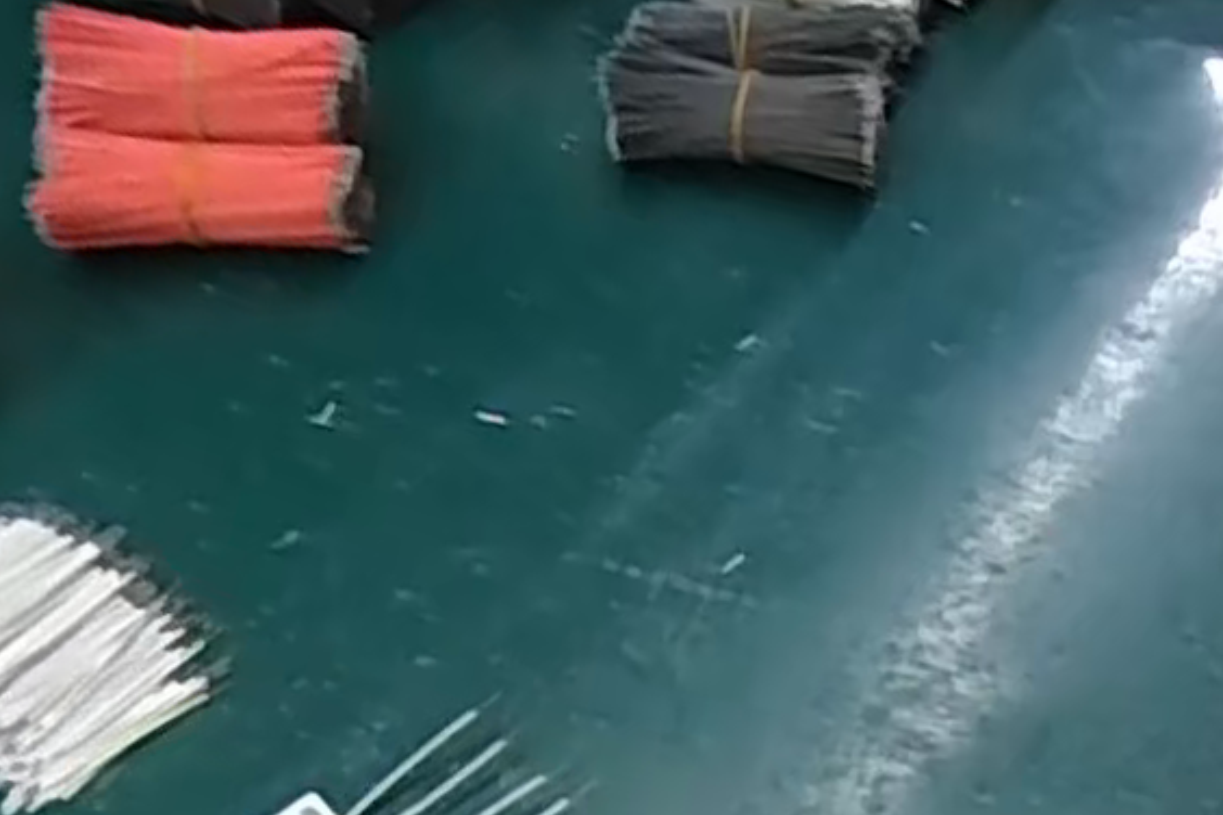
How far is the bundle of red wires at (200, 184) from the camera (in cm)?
44.8
